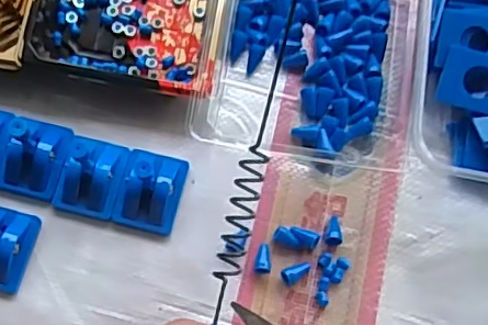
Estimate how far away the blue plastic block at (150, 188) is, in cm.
35.8
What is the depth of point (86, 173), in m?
0.351
